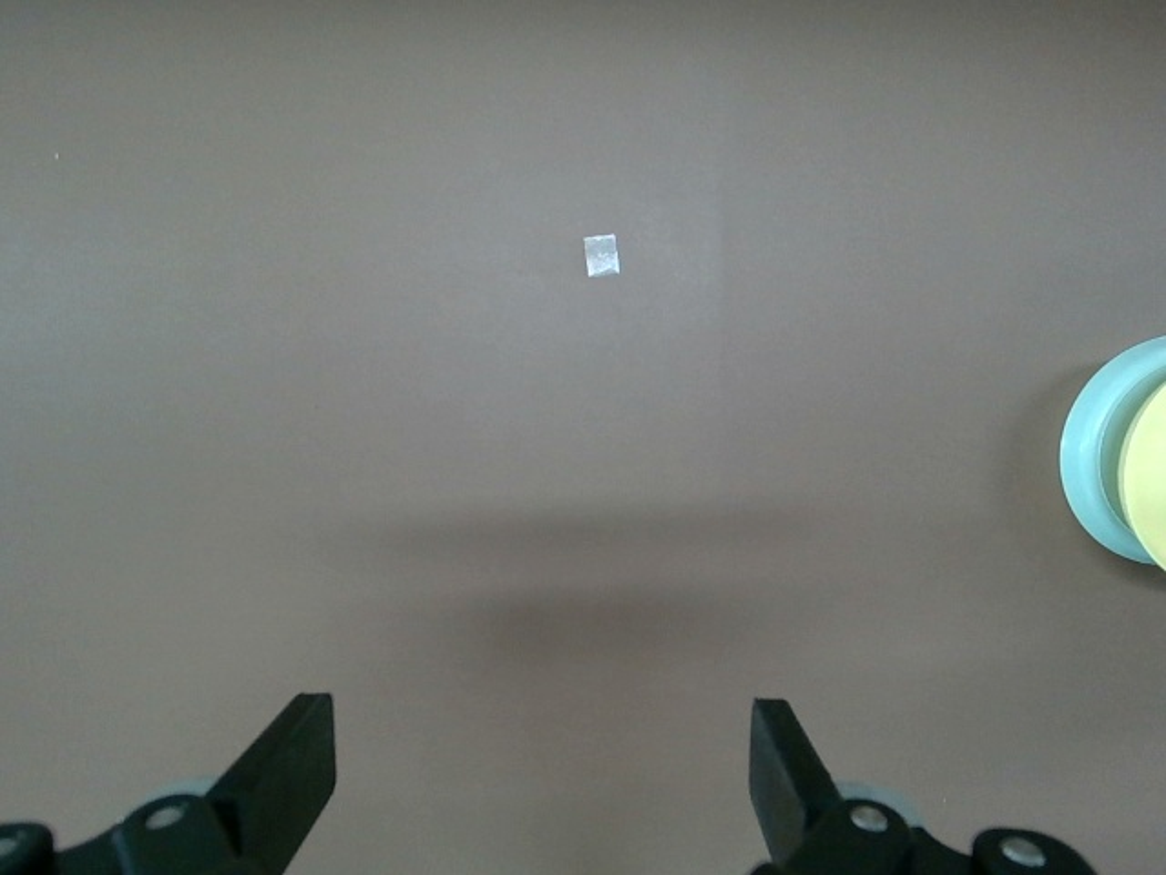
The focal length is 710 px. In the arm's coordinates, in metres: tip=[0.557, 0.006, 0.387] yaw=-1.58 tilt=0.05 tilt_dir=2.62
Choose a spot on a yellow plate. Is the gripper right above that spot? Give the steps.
Yellow plate: at (1139, 454)
Going straight down, the gripper lands at: (588, 458)
Gap right in the picture ≈ 0.315 m
Gap up in the picture ≈ 0.021 m
Picture right, in the arm's axes = (cos(yaw), sin(yaw)) = (cos(-1.58), sin(-1.58)) = (-0.009, -1.000)
Picture up, in the arm's axes = (-sin(yaw), cos(yaw)) = (1.000, -0.009)
Move = gap right × picture right + gap up × picture up = 0.315 × (-0.009, -1.000) + 0.021 × (1.000, -0.009) = (0.018, -0.315) m
New position = tip + move = (0.557, 0.006) + (0.018, -0.315) = (0.575, -0.309) m
Distance to move = √(0.018² + (-0.315)²) = 0.316 m
Lined up (within 0.02 m)? 0.316 ≥ 0.02, so no
